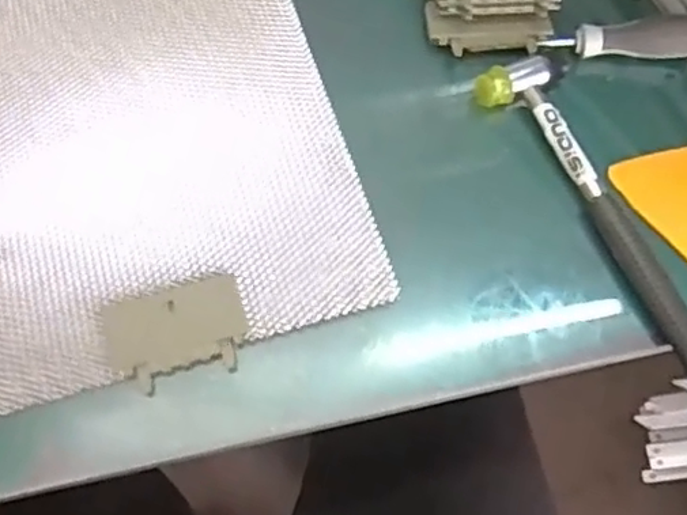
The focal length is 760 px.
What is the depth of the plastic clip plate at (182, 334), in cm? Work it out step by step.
Edges: (105, 353), (246, 315)
True span ≈ 9.1 cm
Span in the image = √((246 - 105)² + (353 - 315)²) = 146 px
Distance = focal length · true span / span in the image = 760 · 9.1 / 146 = 47.4 cm
